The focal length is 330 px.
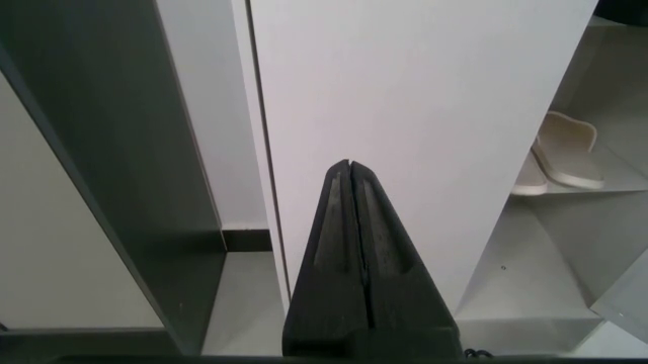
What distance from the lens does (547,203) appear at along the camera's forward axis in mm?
638

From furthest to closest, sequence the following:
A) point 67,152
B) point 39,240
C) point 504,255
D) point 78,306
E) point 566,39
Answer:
point 504,255, point 78,306, point 39,240, point 67,152, point 566,39

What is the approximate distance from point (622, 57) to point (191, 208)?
693 mm

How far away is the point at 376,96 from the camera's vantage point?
0.919 feet

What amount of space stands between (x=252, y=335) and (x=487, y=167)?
20.96 inches

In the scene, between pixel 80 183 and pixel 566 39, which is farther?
pixel 80 183

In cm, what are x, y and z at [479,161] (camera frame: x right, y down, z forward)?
(14.9, -2.4, 32.4)

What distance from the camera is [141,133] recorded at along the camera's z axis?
0.44 m

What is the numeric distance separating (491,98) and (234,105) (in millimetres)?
413

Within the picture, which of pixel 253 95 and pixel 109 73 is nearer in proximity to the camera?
pixel 253 95

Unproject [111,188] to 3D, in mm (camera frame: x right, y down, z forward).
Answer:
(-235, 2, 380)

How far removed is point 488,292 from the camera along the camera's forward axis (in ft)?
1.83

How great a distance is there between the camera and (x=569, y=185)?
42.9cm

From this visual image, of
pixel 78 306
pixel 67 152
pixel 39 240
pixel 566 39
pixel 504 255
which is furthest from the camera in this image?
pixel 504 255

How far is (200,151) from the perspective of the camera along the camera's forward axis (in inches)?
24.64

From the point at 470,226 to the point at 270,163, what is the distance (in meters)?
0.23

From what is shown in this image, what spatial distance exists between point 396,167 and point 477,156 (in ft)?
0.25

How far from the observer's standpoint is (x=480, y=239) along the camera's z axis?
1.294 feet

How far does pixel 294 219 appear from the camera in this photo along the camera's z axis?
1.204ft

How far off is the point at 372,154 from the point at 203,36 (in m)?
0.35

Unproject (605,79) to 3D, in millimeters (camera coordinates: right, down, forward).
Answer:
(419, -159, 503)

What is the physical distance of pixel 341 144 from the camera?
1.011 ft
